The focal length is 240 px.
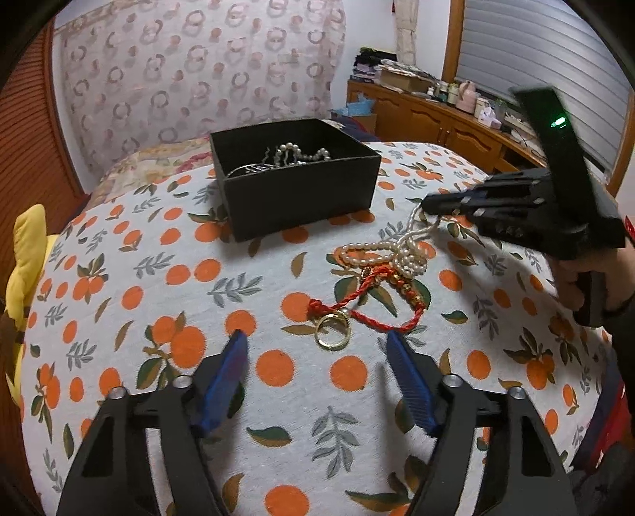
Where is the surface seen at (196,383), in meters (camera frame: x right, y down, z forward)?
(-0.043, 0.040, 0.073)

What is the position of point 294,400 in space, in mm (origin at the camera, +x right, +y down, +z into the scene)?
(-12, 67, 113)

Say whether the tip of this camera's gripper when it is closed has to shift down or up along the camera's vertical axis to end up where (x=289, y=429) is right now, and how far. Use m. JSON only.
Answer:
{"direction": "down", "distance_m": 0.045}

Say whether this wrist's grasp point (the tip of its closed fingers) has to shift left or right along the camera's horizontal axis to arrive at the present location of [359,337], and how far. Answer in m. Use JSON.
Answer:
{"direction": "right", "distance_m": 0.025}

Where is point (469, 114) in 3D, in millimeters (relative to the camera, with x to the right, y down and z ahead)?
(1044, -1066, 1172)

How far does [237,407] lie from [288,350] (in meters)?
0.04

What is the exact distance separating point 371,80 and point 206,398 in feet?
7.47

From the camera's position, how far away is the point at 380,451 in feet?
0.31

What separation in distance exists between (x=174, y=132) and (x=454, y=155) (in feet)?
6.42

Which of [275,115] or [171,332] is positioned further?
[275,115]

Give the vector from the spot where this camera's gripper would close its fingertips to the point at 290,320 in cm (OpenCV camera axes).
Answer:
(-1.6, -0.4, 1.4)

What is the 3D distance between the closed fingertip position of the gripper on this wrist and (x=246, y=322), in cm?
4.4

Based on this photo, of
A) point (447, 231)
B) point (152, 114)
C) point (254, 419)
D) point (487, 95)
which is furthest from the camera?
point (152, 114)

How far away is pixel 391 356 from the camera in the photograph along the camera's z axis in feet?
0.36

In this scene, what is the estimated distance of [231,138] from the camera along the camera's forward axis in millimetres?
223

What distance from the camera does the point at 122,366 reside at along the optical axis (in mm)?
110

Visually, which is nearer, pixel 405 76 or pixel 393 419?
pixel 393 419

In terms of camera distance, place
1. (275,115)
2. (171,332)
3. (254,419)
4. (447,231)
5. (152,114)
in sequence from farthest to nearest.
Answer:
(275,115), (152,114), (447,231), (171,332), (254,419)

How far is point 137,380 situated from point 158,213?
173 mm

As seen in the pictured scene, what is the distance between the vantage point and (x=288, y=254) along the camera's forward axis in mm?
180

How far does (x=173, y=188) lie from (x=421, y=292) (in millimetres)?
282

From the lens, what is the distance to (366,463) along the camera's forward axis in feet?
0.30

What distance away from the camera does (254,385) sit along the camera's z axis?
0.12 metres

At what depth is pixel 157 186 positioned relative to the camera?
0.25 meters

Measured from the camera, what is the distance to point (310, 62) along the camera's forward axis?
4.805 ft

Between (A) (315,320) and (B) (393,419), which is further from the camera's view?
(A) (315,320)

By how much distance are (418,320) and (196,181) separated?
0.27 metres
